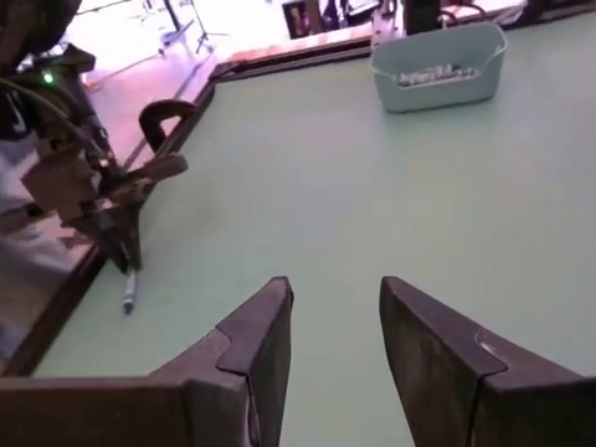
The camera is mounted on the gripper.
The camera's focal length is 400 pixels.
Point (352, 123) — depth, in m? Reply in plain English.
Depth: 0.522 metres.
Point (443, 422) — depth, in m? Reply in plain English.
Depth: 0.069 metres.
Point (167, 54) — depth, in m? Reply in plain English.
Depth: 3.494 metres.
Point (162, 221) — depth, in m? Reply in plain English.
Depth: 0.457 metres.
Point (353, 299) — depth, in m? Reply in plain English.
Depth: 0.316 metres.
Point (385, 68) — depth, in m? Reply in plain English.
Depth: 0.538 metres.
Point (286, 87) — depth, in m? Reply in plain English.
About 0.660 metres.
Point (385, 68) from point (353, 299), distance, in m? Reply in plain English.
Best guess: 0.354 metres.
